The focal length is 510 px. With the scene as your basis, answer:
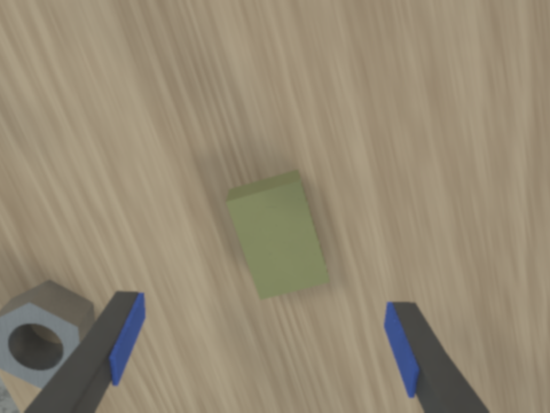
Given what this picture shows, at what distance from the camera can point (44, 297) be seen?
216mm

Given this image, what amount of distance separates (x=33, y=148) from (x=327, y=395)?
0.177 meters

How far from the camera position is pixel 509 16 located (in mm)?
191

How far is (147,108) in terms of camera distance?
20.2 centimetres

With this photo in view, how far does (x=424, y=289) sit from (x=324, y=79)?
104 mm

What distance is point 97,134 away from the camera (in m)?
0.205

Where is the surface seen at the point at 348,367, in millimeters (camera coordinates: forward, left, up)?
(245, -35, -77)

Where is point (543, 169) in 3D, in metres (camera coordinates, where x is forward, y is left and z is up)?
(0.212, -0.110, 0.015)

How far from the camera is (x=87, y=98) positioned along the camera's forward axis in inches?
7.88

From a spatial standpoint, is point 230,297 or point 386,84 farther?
point 230,297

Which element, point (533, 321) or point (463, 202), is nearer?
point (463, 202)

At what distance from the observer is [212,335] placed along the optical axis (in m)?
0.239

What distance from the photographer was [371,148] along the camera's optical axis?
208 millimetres

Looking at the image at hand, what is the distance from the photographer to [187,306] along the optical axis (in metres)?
0.233

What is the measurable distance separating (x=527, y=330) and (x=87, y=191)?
0.681 feet

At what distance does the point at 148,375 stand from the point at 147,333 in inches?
0.96

